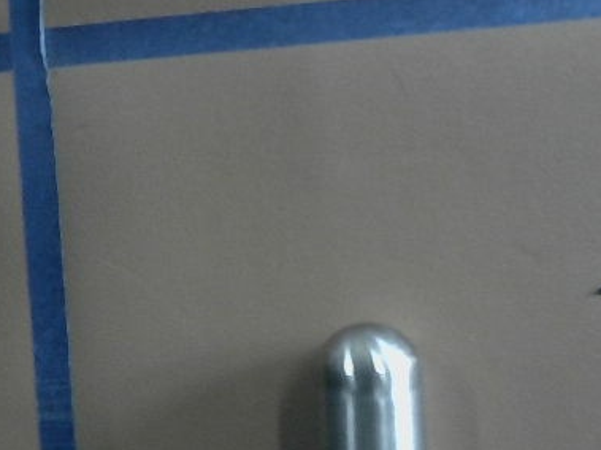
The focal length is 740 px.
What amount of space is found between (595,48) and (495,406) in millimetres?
88

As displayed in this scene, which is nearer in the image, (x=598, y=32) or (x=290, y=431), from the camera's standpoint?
(x=598, y=32)

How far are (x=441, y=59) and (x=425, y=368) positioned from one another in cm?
7.4

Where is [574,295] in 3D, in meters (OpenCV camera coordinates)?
(0.064, 0.017, 0.169)

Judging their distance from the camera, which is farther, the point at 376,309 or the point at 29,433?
the point at 29,433

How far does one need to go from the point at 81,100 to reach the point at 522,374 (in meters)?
0.128

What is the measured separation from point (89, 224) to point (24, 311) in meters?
0.029

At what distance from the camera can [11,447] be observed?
20.0 cm

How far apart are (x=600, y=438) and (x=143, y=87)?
139mm

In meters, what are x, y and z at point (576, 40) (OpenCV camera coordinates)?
(0.064, -0.043, 0.165)

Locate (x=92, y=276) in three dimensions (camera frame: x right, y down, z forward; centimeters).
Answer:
(-5.2, 1.3, 19.3)

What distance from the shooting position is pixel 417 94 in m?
0.173

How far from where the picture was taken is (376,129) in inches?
6.93

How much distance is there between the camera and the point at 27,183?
195 millimetres

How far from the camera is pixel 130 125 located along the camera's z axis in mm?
188

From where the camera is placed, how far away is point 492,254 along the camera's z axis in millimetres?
172

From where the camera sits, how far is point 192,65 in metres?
0.184

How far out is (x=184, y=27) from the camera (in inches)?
7.25

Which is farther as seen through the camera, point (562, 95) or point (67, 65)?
point (67, 65)

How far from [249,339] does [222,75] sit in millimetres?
66

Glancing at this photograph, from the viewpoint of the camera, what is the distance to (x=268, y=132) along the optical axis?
0.595 ft
